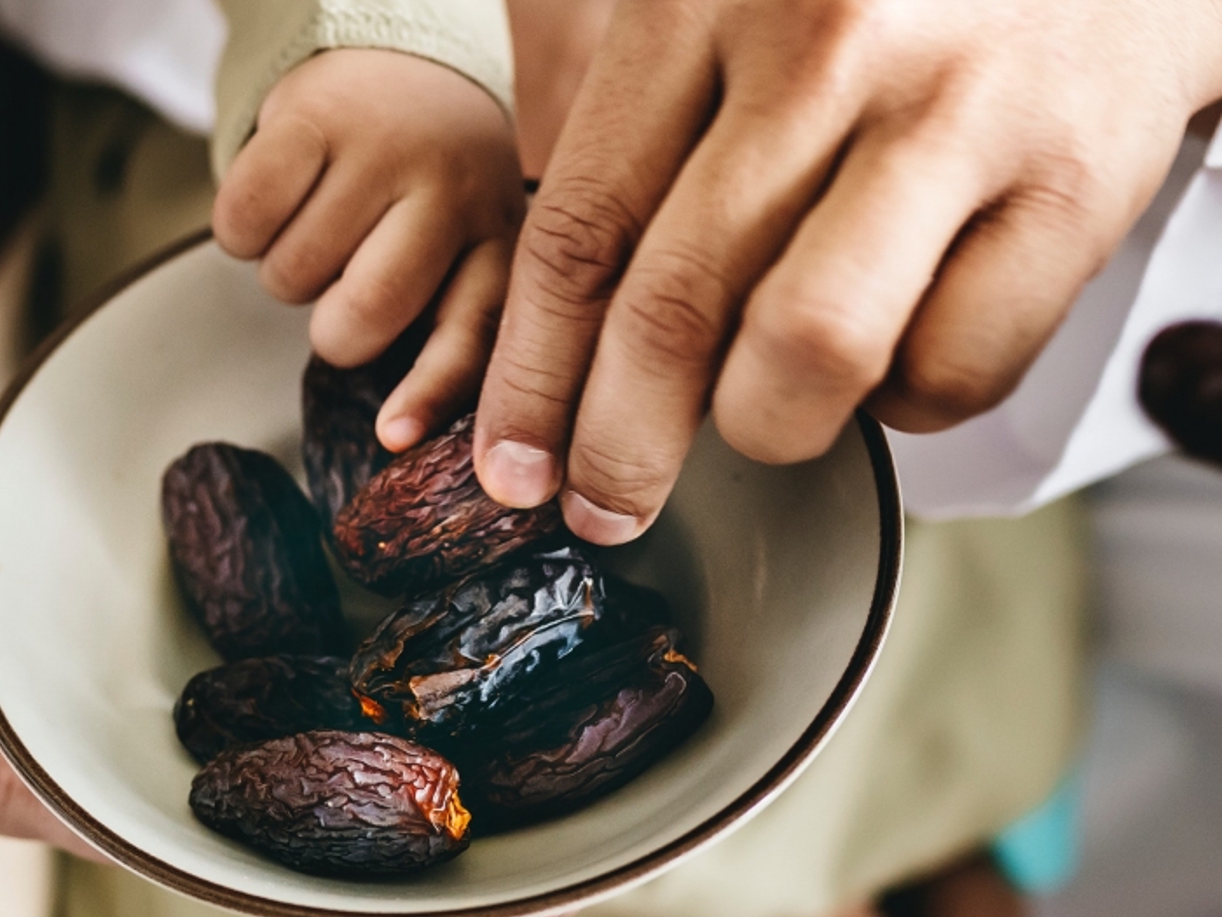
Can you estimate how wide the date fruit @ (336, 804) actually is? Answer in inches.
About 0.9in across.
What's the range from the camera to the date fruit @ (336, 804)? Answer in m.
The camera is 0.277m from the date fruit @ (336, 804).
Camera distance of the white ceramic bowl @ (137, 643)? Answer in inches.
The white ceramic bowl @ (137, 643) sits about 12.2in away.
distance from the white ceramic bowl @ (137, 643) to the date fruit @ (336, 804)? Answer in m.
Just about 0.054m.
